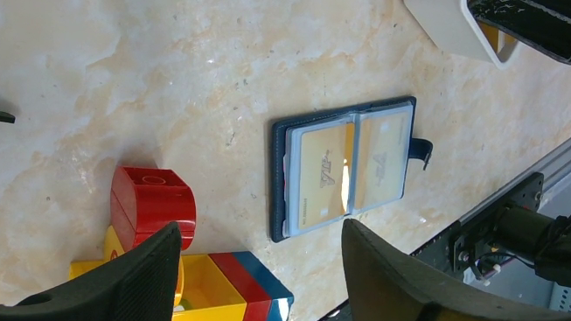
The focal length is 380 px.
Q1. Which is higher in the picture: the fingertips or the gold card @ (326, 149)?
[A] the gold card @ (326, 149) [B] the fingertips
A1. A

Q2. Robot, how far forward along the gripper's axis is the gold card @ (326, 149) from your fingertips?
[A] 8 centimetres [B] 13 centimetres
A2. B

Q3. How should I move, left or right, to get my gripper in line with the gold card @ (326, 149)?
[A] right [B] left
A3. A

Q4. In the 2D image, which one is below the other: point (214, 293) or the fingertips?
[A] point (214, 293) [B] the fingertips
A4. A

